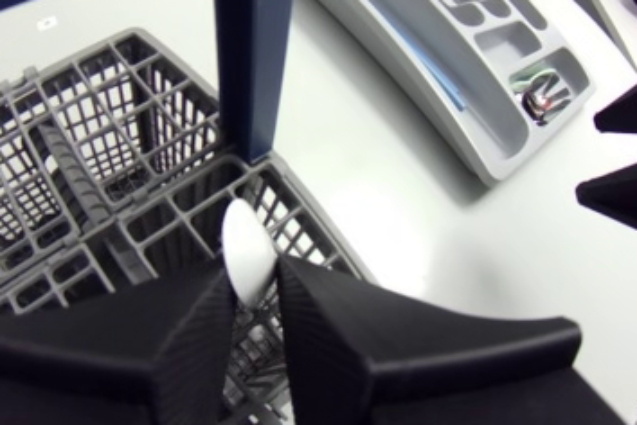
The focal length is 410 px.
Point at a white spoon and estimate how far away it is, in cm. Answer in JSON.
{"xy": [245, 247], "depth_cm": 9.8}
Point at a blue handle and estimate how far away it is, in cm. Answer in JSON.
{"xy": [247, 11], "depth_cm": 8.1}
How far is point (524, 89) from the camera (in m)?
0.34
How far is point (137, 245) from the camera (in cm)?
11.4
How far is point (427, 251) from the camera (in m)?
0.26
